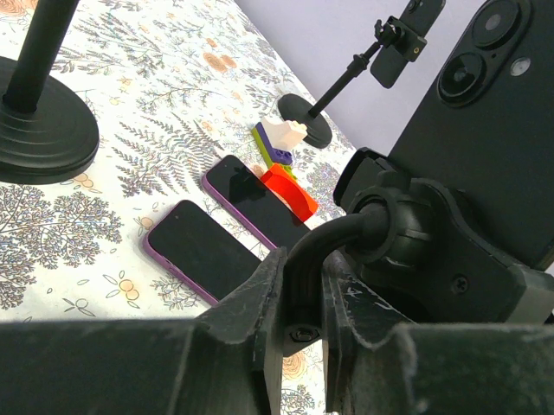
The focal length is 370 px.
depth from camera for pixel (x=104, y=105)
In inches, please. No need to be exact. About 14 in.
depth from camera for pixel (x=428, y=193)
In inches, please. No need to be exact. About 4 in.
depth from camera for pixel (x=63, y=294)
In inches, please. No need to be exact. About 10 in.
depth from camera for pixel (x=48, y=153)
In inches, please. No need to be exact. About 11 in.
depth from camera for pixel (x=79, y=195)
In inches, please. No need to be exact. About 11 in.
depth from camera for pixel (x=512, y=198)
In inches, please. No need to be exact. About 4 in.
